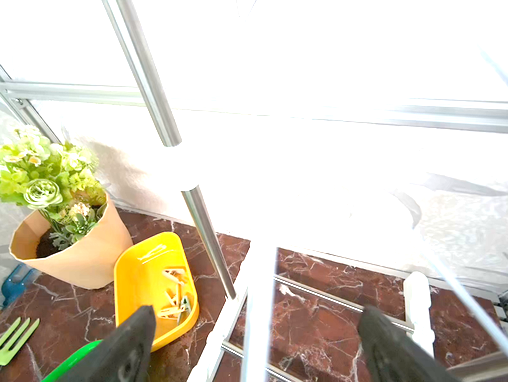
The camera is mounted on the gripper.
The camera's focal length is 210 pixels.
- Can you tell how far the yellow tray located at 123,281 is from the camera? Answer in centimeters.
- 52.7 centimeters
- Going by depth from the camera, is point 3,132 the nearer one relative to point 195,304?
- no
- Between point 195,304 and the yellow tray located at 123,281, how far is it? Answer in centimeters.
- 21.0 centimeters
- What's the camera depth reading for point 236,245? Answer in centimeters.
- 61.2 centimeters
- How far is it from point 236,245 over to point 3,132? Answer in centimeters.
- 65.6 centimeters
